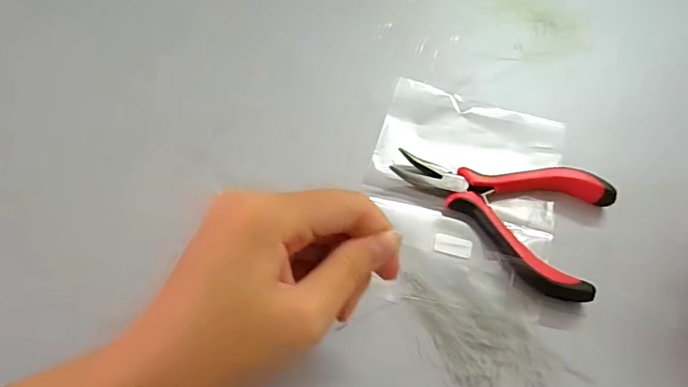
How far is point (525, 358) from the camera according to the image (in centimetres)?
22.9

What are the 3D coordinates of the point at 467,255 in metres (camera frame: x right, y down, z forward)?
(0.066, 0.033, 0.252)

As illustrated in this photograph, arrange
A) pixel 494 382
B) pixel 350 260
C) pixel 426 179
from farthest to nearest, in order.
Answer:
pixel 426 179
pixel 494 382
pixel 350 260

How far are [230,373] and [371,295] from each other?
93mm

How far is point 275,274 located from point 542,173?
174mm

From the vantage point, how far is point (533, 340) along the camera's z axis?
23.2 cm

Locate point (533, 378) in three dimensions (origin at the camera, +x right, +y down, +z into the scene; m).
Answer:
(0.092, 0.090, 0.226)

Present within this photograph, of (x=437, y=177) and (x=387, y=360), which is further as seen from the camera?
(x=437, y=177)

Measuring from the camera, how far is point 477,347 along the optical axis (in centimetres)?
22.9

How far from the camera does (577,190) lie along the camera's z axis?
0.858 feet

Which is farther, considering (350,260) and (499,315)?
(499,315)

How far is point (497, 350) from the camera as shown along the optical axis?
22.9 centimetres

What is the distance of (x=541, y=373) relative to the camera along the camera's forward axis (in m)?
0.23

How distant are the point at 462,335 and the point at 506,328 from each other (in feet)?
0.08

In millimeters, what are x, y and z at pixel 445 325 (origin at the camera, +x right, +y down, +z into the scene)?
(51, 66, 233)

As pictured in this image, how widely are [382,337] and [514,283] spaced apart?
76 mm

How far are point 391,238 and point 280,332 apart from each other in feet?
0.20

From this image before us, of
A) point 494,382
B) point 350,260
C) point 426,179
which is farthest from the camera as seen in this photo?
point 426,179

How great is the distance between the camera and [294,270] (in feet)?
0.57

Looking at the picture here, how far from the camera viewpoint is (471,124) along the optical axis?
0.956 ft

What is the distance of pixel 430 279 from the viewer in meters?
0.24

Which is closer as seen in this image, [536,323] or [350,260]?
[350,260]

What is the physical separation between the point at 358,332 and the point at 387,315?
0.055ft
